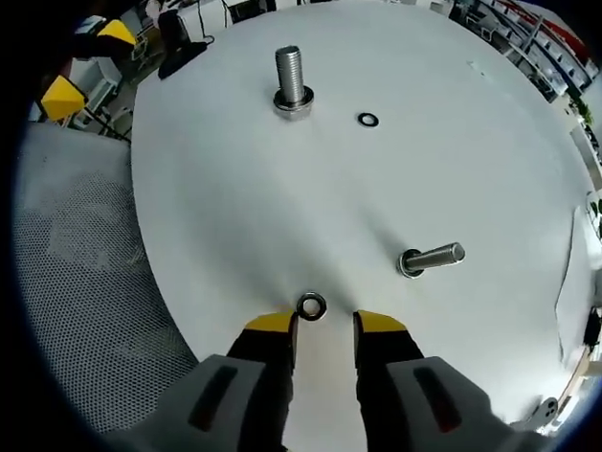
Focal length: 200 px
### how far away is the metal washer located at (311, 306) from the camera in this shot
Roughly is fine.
0.13 meters

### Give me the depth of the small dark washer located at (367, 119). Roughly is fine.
0.16 meters

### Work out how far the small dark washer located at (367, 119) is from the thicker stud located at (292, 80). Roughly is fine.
0.08 meters

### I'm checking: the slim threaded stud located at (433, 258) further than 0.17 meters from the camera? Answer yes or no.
No

